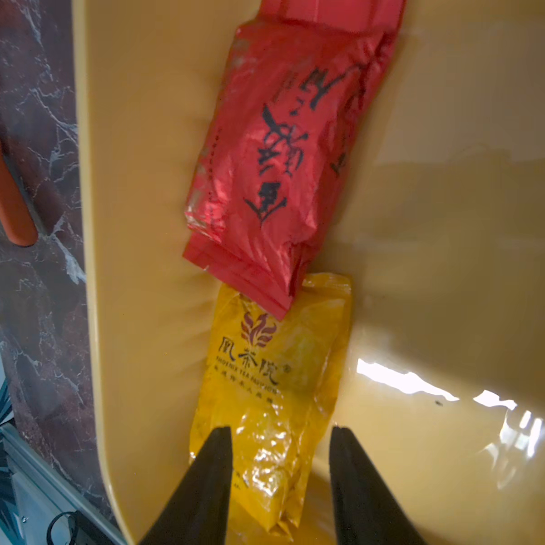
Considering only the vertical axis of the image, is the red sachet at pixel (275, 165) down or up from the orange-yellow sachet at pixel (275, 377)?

Up

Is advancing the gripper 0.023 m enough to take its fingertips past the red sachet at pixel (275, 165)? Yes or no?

No

